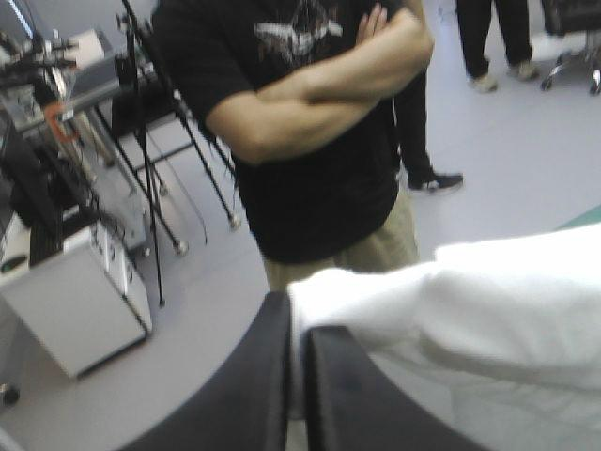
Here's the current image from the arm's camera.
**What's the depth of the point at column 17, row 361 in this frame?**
2.61m.

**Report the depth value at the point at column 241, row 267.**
2.60m.

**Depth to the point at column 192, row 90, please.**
0.72m.

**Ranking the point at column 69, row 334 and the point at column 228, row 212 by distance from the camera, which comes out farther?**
The point at column 228, row 212.

